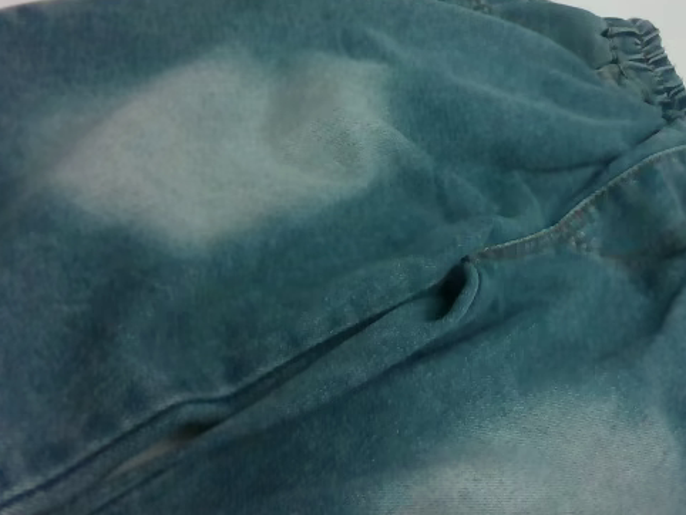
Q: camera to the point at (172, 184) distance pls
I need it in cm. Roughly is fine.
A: 32 cm.
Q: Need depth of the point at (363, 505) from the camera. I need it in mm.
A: Looks like 275 mm.
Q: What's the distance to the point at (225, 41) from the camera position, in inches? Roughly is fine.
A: Approximately 15 in.
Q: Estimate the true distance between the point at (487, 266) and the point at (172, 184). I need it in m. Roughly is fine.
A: I get 0.13 m.
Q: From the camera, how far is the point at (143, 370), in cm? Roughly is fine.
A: The point at (143, 370) sits about 26 cm away.
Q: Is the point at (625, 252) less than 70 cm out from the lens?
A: yes
